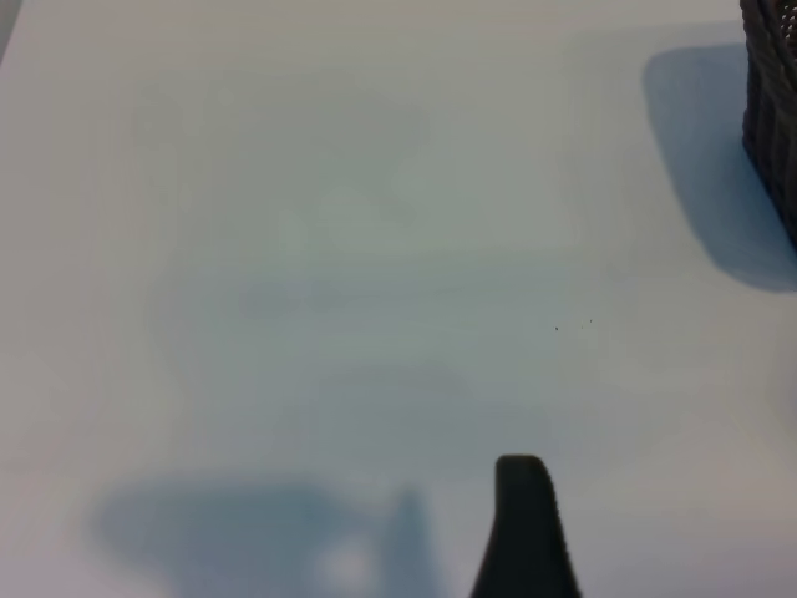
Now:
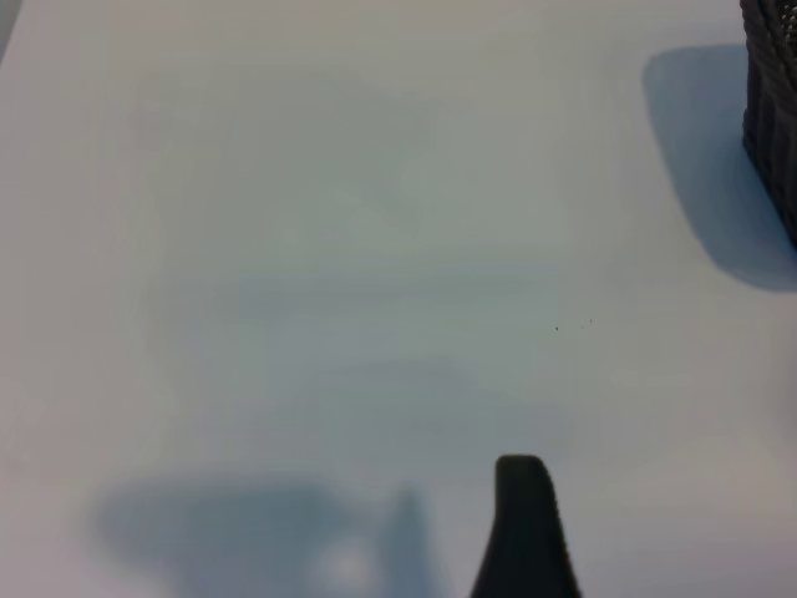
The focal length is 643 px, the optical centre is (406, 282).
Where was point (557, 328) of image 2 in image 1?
[556, 329]
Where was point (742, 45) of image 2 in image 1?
[742, 45]
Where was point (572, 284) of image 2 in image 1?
[571, 285]
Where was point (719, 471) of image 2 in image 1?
[719, 472]
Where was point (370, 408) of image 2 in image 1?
[369, 409]
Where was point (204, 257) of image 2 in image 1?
[204, 258]
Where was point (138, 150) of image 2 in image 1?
[138, 150]
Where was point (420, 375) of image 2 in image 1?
[419, 376]
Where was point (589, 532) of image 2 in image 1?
[589, 533]
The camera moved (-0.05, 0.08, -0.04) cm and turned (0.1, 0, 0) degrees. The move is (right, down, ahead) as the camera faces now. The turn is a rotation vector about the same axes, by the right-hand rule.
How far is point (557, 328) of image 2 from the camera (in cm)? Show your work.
In image 1: (556, 329)
Lens distortion: small
With the camera's turn undone = (556, 329) rotated by (-0.1, 0, 0) degrees = (556, 330)
Parallax in y = 330 - 328 = 2 px, too small to triangulate
Depth by eye ≈ 34.5 cm
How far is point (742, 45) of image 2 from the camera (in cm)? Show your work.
In image 1: (742, 45)
Lens distortion: small
With the camera's turn undone = (742, 45) rotated by (-0.1, 0, 0) degrees = (742, 46)
Parallax in y = 46 - 45 = 1 px, too small to triangulate
Depth by eye ≈ 46.2 cm
